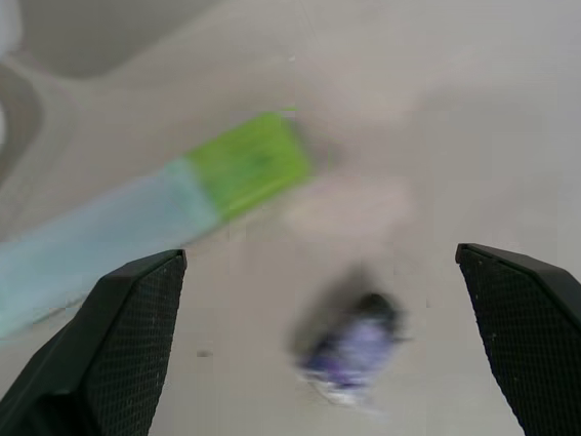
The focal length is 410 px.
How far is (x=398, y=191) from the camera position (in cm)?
15.7

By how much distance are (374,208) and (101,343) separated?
115mm

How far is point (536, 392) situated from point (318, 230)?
92 mm

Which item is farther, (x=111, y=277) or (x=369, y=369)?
(x=369, y=369)

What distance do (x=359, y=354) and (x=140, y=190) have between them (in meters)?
0.090

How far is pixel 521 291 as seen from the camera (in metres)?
0.075

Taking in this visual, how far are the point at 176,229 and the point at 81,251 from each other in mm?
29

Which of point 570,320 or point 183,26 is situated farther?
point 183,26

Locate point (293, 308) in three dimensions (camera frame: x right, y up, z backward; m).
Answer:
(0.001, -0.033, -0.146)

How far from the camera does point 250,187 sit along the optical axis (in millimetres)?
134

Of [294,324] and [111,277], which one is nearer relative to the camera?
[111,277]

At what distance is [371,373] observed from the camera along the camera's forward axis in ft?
0.447

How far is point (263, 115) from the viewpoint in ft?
0.450

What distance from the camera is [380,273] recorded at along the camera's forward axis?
0.153m

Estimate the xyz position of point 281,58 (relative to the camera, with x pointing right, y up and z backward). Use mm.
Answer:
(-3, 60, -153)

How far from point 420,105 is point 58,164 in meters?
0.137

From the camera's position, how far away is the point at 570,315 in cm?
6.4

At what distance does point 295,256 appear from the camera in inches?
5.86

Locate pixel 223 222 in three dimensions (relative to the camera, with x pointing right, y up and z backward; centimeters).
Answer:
(-2.2, -0.1, -13.4)

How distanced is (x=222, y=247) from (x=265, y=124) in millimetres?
46

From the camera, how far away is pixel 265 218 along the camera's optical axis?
14.8cm
